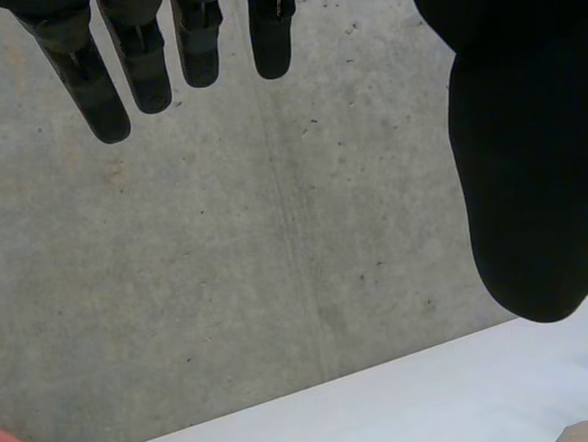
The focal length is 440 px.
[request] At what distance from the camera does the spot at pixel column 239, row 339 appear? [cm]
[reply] 69.1 centimeters
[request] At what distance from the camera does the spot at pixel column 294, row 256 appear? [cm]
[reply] 72.3 centimeters
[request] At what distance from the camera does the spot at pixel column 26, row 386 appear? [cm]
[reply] 60.8 centimeters
